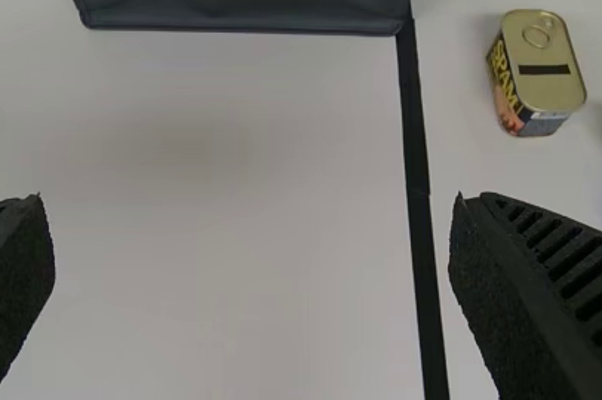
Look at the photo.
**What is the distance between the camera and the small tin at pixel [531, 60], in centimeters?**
approx. 47.4 centimeters

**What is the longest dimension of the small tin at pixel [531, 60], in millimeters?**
approx. 108 millimeters

